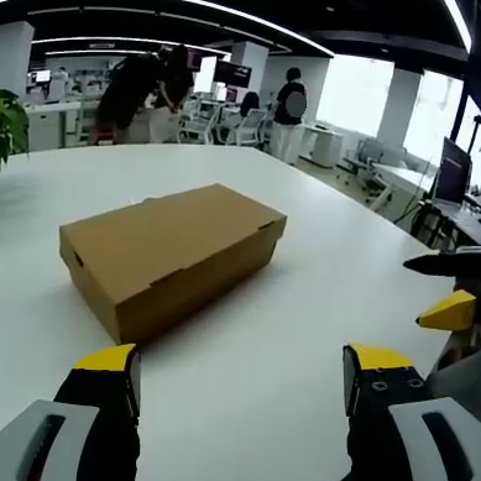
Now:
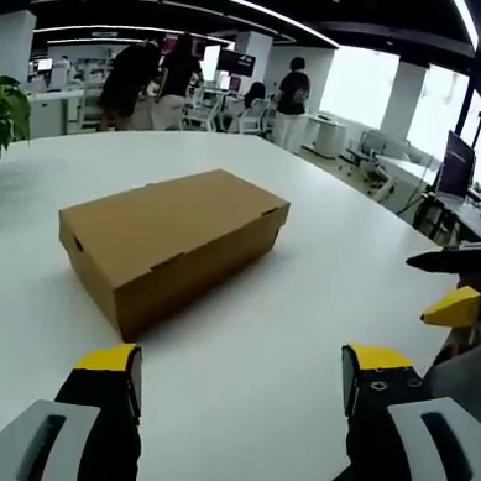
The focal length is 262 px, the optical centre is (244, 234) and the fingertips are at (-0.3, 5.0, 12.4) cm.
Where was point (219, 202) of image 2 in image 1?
[217, 216]
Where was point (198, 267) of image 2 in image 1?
[196, 283]
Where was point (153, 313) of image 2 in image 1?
[153, 328]
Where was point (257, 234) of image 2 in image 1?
[254, 249]
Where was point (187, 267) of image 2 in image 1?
[185, 283]
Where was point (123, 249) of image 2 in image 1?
[123, 265]
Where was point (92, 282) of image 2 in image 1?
[93, 298]
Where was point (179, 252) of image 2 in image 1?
[178, 268]
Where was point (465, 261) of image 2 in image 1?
[461, 264]
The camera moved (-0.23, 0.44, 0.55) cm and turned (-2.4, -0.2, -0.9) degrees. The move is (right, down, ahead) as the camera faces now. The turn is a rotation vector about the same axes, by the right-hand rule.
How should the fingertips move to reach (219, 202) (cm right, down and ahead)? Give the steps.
In image 1: (217, 216)
Lens distortion: small
Without the rotation = (217, 216) rotated by (2.4, 0.2, 0.9) degrees = (218, 205)
Shift in y = 205 - 202 = 3 px, too small to triangulate
Depth by eye ≈ 35.8 cm
Right of the camera ≈ -3.5 cm
Down from the camera ≈ -4.5 cm
Offset = (right, down, depth) - fingertips = (-3.5, -4.5, 35.8) - (-0.3, 5.0, 12.4) = (-3.2, -9.5, 23.4) cm
If I closed now, would that point be between the fingertips? no
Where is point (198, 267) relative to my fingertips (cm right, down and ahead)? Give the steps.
In image 1: (196, 283)
Lens distortion: small
Without the rotation = (196, 283) rotated by (2.4, 0.2, 0.9) degrees = (197, 271)
Shift in y = 271 - 267 = 4 px, too small to triangulate
Depth by eye ≈ 28.2 cm
Right of the camera = (x - centre x) · depth / focal length = (198 - 244) · 28.2 / 262 = -5.0 cm
Down from the camera = (y - centre y) · depth / focal length = (267 - 234) · 28.2 / 262 = 3.6 cm
Offset = (right, down, depth) - fingertips = (-5.0, 3.6, 28.2) - (-0.3, 5.0, 12.4) = (-4.7, -1.4, 15.8) cm
If I closed now, would that point be between the fingertips? no
